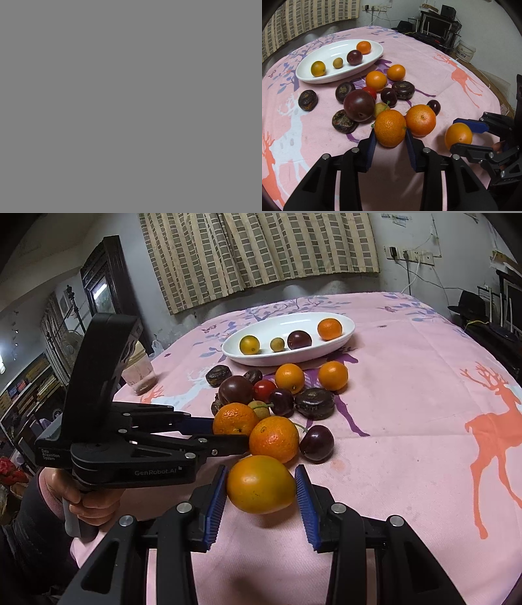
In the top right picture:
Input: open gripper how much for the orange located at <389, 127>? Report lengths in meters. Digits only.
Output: 0.036
